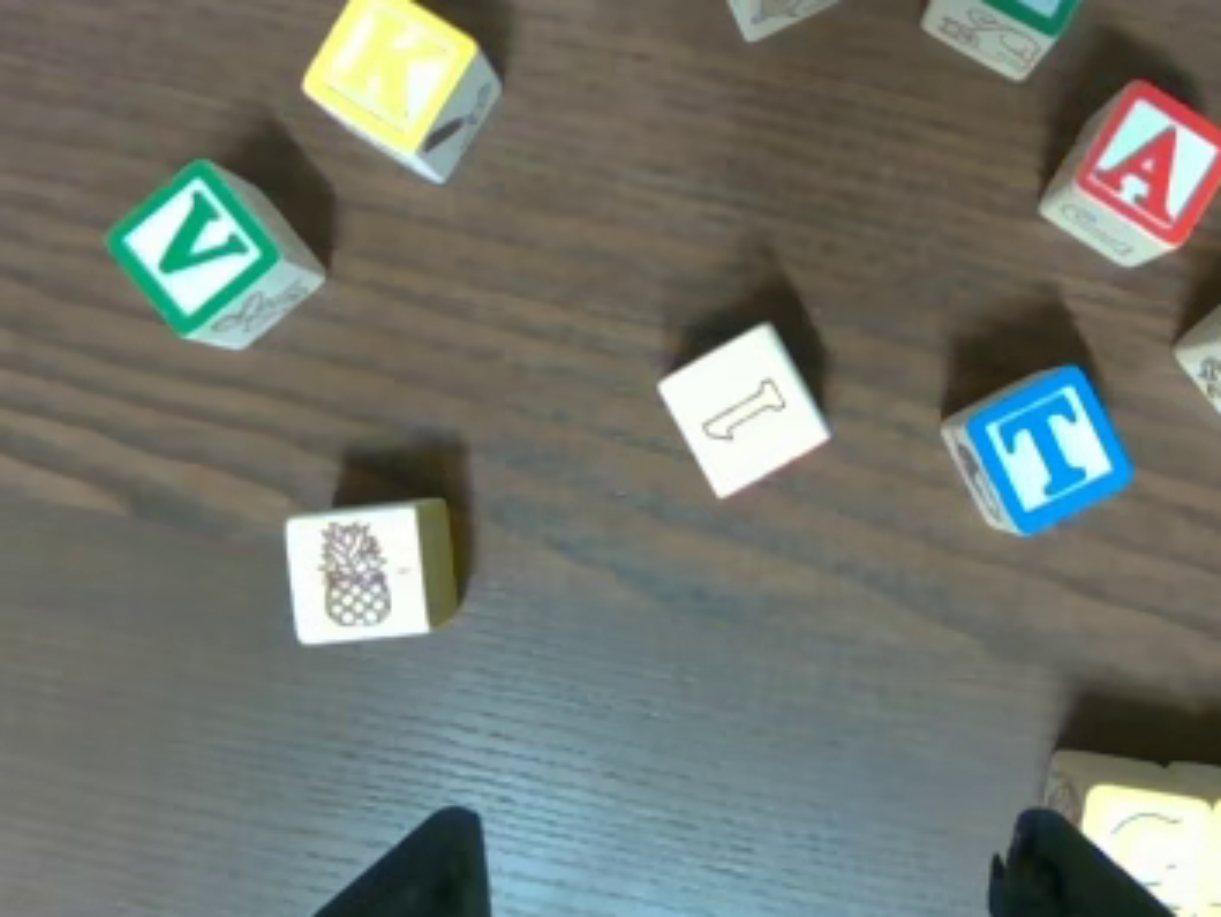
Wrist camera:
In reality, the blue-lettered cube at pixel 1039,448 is 3.4 cm wide.
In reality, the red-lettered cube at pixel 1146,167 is 3.2 cm wide.
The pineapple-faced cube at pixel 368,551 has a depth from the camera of 25.5 cm.
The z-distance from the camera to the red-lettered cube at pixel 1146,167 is 25.6 cm.
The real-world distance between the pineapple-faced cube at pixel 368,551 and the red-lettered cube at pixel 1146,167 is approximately 19.8 cm.
